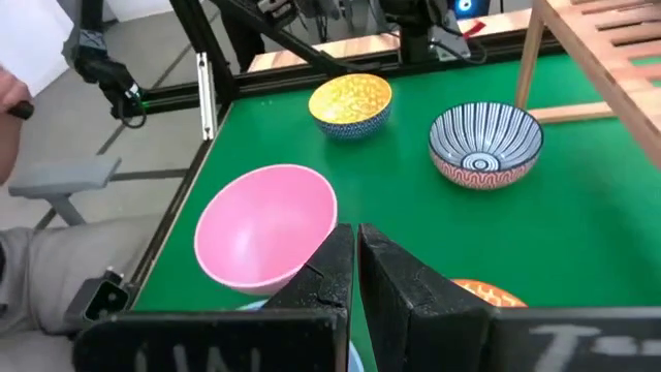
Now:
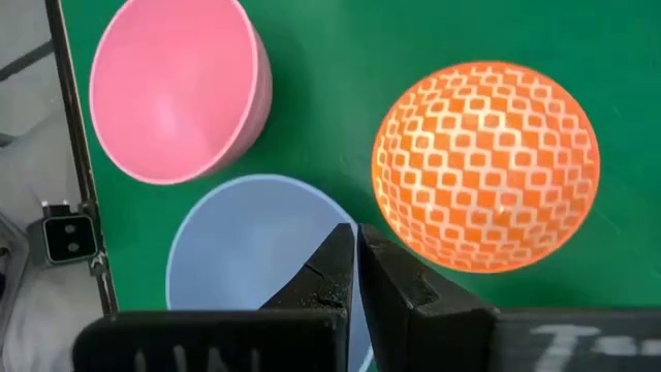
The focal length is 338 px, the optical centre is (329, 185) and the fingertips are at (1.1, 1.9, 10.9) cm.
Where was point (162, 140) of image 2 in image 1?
[232, 258]
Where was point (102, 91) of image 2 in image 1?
[211, 215]
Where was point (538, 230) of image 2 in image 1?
out of view
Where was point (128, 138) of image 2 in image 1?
[211, 247]
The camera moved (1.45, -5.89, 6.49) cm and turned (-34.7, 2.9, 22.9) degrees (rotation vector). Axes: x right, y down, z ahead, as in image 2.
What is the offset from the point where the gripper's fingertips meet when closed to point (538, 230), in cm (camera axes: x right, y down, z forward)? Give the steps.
Match in image 1: out of view, so can't triangulate
Depth by eye ≈ 16.9 cm
Right of the camera ≈ 10.6 cm
Down from the camera ≈ 2.3 cm
From the fingertips = (right, down, depth) − fingertips = (10.6, 2.3, 16.9) − (1.1, 1.9, 10.9) = (9.5, 0.4, 6.0) cm
Between the fingers? no
